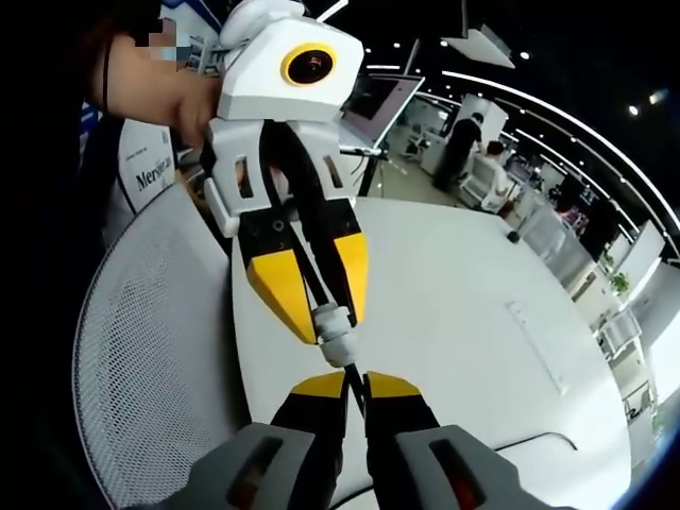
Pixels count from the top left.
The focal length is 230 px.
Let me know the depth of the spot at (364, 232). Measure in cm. Depth: 50.4cm.
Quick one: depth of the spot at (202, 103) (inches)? Around 3.7in.
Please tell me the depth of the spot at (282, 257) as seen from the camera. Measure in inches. 4.1in or so.
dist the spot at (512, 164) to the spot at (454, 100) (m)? approx 2.860m
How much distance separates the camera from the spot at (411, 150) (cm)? About 377.7cm.
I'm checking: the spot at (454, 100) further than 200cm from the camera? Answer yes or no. yes
